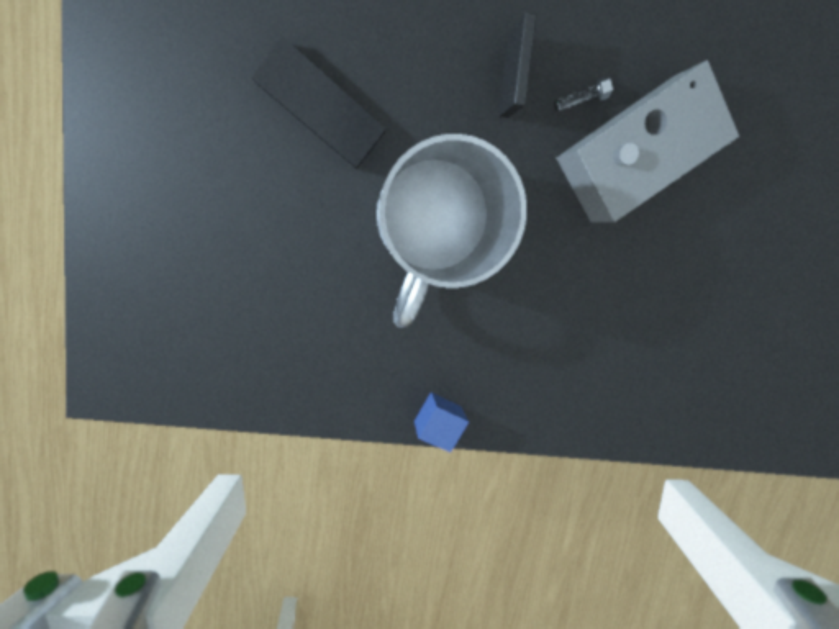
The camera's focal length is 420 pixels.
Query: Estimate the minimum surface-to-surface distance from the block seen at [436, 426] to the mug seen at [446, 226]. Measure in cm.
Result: 7 centimetres
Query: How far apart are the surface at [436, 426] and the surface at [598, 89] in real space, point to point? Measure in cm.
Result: 27 centimetres
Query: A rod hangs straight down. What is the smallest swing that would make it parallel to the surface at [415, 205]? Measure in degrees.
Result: 90°
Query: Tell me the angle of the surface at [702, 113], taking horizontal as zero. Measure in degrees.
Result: 0°
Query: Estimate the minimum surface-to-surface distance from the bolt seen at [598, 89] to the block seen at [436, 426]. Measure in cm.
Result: 23 centimetres
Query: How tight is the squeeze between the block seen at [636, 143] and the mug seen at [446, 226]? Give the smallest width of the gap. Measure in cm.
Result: 6 centimetres
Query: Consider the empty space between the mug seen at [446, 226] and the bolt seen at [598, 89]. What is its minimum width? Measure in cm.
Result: 7 centimetres
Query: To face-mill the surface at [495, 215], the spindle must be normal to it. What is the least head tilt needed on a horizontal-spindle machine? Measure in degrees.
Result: 0°
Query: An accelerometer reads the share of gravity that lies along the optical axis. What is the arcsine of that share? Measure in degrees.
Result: 76°
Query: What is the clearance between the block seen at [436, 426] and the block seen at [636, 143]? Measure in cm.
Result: 18 centimetres
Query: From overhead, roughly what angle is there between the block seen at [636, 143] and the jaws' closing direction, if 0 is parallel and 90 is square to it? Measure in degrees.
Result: 35°
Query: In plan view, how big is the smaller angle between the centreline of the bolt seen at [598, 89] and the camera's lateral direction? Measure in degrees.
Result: 20°
